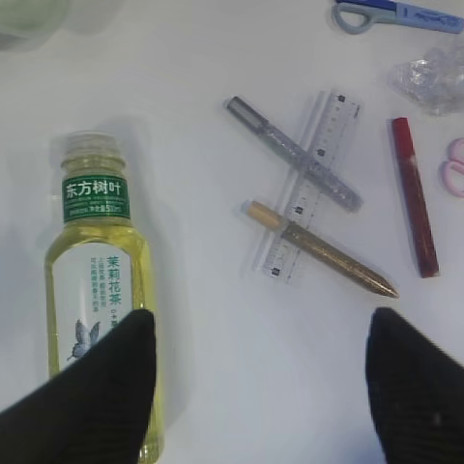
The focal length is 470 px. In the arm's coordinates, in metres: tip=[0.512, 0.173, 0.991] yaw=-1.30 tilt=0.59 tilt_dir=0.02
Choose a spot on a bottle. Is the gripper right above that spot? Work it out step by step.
Bottle: pixel (103, 301)
Going straight down, the gripper lands at: (204, 323)
Gap right in the picture ≈ -0.062 m
Gap up in the picture ≈ 0.013 m
Picture right, in the arm's axes = (cos(yaw), sin(yaw)) = (cos(-1.30), sin(-1.30)) = (0.267, -0.964)
Picture up, in the arm's axes = (-sin(yaw), cos(yaw)) = (0.964, 0.267)
Move = gap right * picture right + gap up * picture up = -0.062 * (0.267, -0.964) + 0.013 * (0.964, 0.267) = (-0.004, 0.063) m
Goal = tip + move = (0.512, 0.173) + (-0.004, 0.063) = (0.508, 0.236) m
Length of the move = sqrt((-0.004)^2 + 0.063^2) = 0.063 m
Lined up (within 0.02 m)? 0.063 >= 0.02, so no
